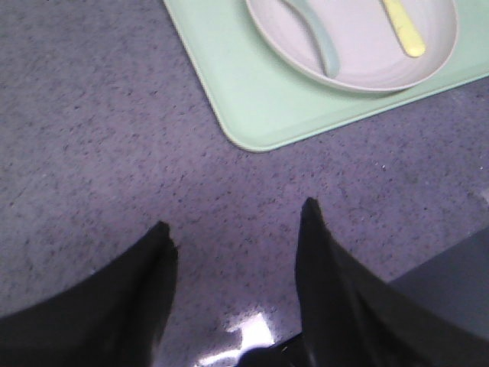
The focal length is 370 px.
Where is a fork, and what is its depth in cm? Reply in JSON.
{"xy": [403, 28], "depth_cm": 39.3}
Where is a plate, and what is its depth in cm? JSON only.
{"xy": [359, 46], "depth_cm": 39.0}
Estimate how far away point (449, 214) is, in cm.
34.5
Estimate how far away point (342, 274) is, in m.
0.09
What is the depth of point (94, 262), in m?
0.28
